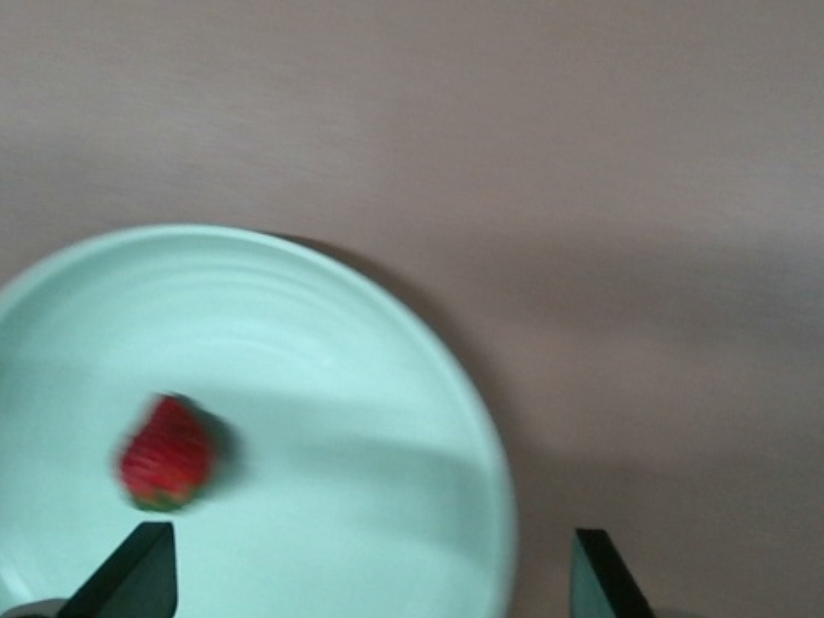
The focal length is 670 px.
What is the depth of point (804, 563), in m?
0.232
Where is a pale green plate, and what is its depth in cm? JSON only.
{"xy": [347, 551], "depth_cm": 23.9}
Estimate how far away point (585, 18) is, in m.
0.212
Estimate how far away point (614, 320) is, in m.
0.225
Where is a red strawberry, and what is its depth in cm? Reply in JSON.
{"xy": [165, 460], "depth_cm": 21.8}
